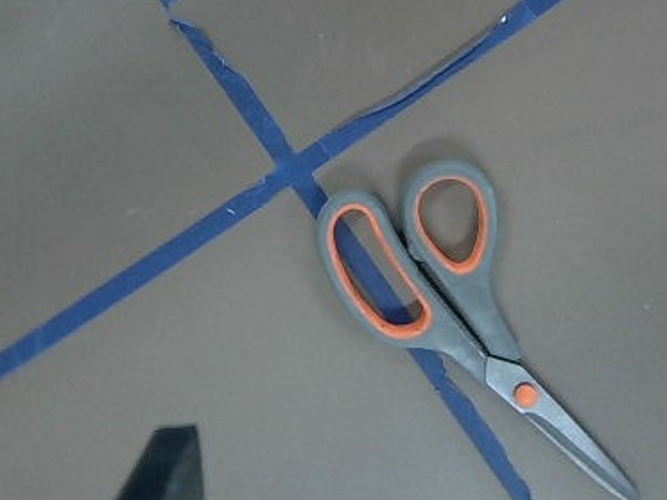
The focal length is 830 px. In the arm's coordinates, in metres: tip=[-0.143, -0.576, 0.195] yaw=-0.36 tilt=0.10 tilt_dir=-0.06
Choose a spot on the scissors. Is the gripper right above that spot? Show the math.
Scissors: at (458, 321)
Where the gripper would land: (376, 242)
Error right in the picture: about 0.033 m
Error up in the picture: about -0.034 m
Picture right, in the arm's axes = (cos(yaw), sin(yaw)) = (cos(-0.36), sin(-0.36)) = (0.936, -0.352)
Picture up, in the arm's axes = (-sin(yaw), cos(yaw)) = (0.352, 0.936)
Move = error right * picture right + error up * picture up = 0.033 * (0.936, -0.352) + (-0.034) * (0.352, 0.936) = (0.019, -0.043) m
New position = tip + move = (-0.143, -0.576) + (0.019, -0.043) = (-0.124, -0.619) m
Distance to move = sqrt(0.019^2 + (-0.043)^2) = 0.047 m
Lined up (within 0.02 m)? 0.047 >= 0.02, so no
